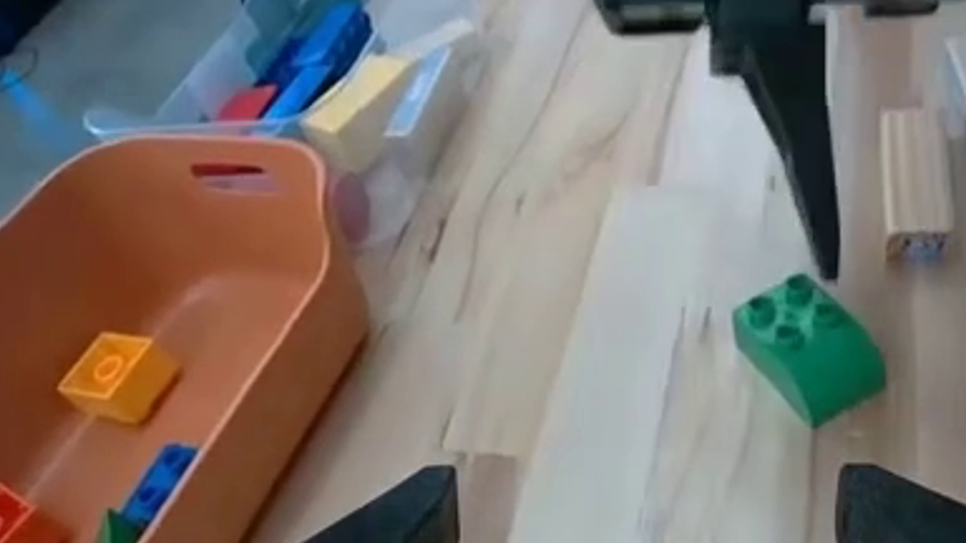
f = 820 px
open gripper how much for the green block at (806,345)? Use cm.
It's about 3.5 cm across.
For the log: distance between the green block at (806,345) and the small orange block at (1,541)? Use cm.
Approximately 30.1 cm.
